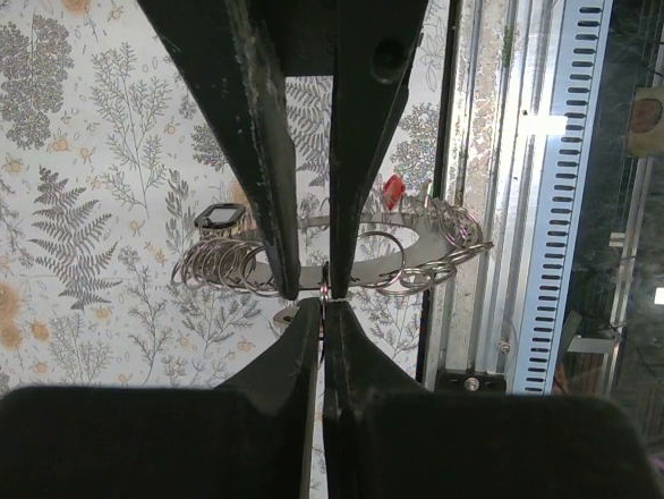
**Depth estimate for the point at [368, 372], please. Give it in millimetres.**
84mm

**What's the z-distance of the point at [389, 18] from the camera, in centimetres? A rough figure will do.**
9cm

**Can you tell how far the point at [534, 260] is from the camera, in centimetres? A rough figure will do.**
43cm

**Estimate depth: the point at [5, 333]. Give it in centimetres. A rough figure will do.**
49cm

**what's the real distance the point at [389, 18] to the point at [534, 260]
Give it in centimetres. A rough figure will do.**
39cm

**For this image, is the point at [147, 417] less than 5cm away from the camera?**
yes

